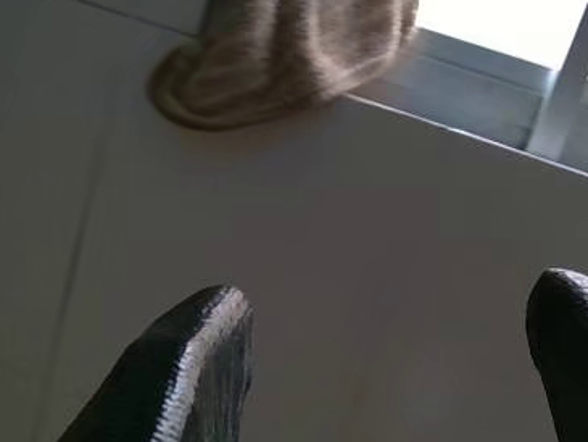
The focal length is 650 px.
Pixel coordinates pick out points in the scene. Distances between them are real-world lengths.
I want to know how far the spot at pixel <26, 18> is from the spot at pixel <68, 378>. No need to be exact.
214 millimeters
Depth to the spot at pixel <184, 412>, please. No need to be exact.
65 millimeters
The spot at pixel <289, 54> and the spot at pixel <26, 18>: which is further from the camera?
the spot at pixel <26, 18>
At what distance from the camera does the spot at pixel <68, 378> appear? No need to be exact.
409 millimeters
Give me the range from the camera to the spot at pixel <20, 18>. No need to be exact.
390 millimeters
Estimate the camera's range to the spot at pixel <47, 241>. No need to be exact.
401 millimeters
